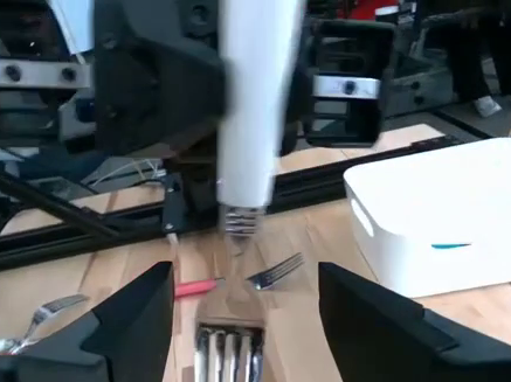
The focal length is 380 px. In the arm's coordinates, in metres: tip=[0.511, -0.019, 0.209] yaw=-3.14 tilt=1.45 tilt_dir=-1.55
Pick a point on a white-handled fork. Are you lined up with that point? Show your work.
White-handled fork: at (244, 129)
Where the gripper would land if it went straight down: (250, 275)
Error right in the picture ≈ 0.006 m
Error up in the picture ≈ 0.005 m
Picture right, in the arm's axes = (cos(yaw), sin(yaw)) = (cos(-3.14), sin(-3.14)) = (-1.000, -0.002)
Picture up, in the arm's axes = (-sin(yaw), cos(yaw)) = (0.002, -1.000)
Move = error right × picture right + error up × picture up = 0.006 × (-1.000, -0.002) + 0.005 × (0.002, -1.000) = (-0.006, -0.005) m
New position = tip + move = (0.511, -0.019) + (-0.006, -0.005) = (0.505, -0.024) m
Length of the move = √((-0.006)² + (-0.005)²) = 0.008 m
Lined up (within 0.02 m)? 0.008 < 0.02, so yes
